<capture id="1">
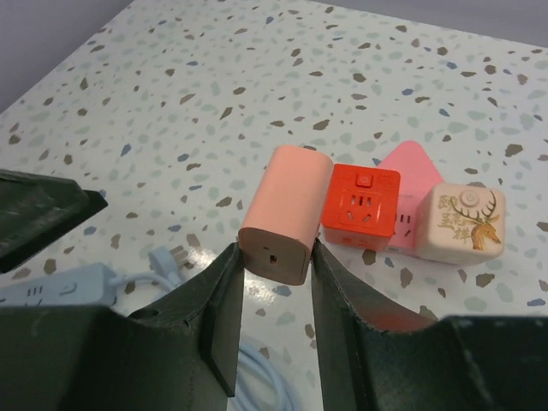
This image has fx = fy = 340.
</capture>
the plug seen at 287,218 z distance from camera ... 11.7 centimetres
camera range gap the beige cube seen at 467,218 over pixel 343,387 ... 18.9 centimetres
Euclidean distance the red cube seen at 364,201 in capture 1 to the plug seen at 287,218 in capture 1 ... 17.5 centimetres
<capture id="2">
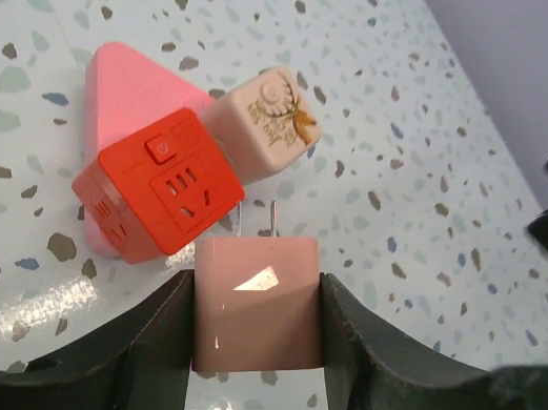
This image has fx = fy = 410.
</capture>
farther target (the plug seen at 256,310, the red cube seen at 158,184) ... the red cube
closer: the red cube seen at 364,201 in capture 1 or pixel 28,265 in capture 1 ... the red cube seen at 364,201 in capture 1
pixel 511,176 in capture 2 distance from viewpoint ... 54.6 centimetres
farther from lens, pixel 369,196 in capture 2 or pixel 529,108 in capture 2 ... pixel 529,108 in capture 2
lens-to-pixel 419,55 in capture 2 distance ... 53.6 centimetres
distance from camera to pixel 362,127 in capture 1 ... 43.3 centimetres
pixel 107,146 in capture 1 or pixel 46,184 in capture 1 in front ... pixel 46,184 in capture 1
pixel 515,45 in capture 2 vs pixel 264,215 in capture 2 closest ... pixel 264,215 in capture 2
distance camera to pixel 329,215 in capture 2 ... 36.6 centimetres
